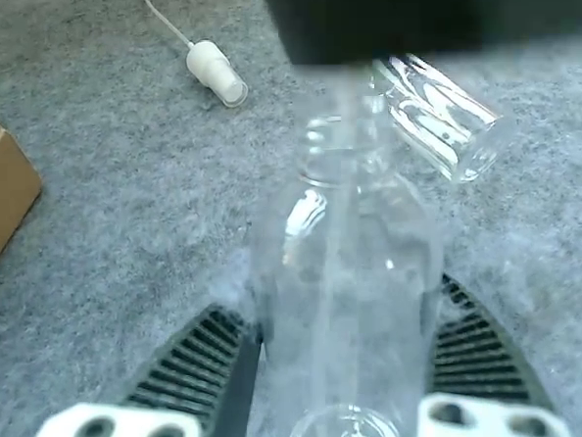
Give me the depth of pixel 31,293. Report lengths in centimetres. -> 20.5
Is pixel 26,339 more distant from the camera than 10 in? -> No.
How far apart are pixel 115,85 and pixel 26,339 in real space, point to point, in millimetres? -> 167
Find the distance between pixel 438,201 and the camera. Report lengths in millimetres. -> 228
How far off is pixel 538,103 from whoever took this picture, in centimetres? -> 26.8
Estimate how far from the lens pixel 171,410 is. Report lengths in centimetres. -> 8.5
